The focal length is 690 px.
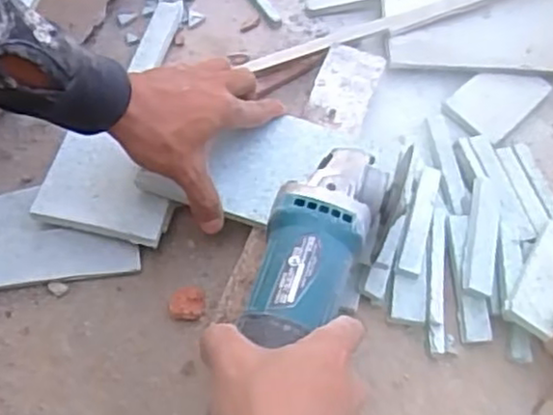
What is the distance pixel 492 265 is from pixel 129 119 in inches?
11.81

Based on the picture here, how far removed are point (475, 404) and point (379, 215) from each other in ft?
0.518

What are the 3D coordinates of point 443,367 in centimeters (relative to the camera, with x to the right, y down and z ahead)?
(12.5, 12.0, 52.0)

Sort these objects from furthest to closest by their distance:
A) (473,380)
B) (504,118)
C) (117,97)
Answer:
(504,118) > (473,380) > (117,97)

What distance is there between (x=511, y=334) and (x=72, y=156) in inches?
14.53

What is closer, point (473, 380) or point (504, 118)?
point (473, 380)

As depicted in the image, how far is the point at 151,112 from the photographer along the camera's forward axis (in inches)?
17.18

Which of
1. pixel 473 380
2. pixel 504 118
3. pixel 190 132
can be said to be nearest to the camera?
pixel 190 132

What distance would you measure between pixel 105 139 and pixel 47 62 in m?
0.189

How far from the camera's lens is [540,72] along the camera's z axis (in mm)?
658

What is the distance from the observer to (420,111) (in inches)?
24.87

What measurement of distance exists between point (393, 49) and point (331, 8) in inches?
3.33

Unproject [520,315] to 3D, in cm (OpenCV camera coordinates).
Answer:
(17.8, 7.8, 50.6)

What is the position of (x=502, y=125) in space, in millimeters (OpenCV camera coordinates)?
(207, -75, 636)

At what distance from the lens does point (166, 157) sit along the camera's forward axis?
0.459m

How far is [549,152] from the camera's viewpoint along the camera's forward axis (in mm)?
634

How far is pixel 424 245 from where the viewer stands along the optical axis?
54.7 centimetres

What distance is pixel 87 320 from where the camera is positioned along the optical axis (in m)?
0.516

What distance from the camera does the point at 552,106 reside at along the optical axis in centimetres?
65.4

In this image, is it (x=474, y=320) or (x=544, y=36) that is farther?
(x=544, y=36)

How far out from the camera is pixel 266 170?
533 mm

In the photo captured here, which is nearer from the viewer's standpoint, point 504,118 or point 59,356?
point 59,356

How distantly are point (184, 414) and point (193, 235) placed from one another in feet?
0.467
